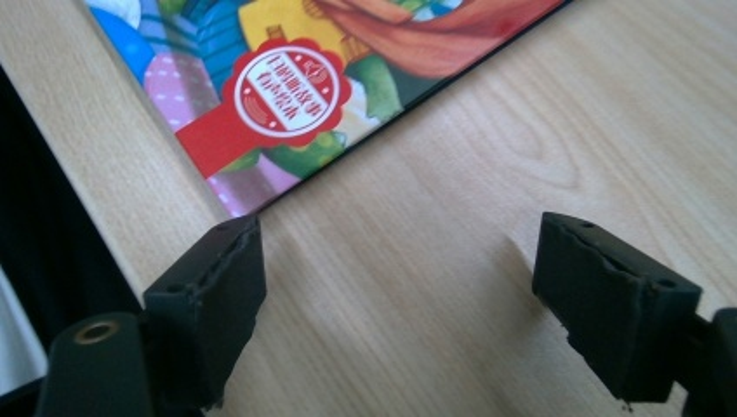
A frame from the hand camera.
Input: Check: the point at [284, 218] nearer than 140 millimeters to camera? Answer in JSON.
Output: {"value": true}
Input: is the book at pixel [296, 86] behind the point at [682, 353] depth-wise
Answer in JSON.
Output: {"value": true}
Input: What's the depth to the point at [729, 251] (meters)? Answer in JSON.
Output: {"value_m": 0.107}
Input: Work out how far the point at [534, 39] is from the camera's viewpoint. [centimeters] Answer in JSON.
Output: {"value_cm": 12.7}
